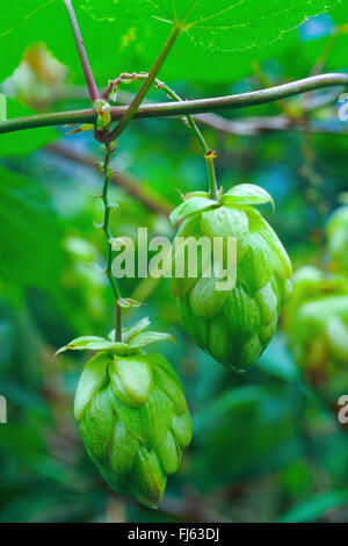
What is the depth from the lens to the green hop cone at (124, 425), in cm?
24.8
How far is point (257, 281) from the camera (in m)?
0.244
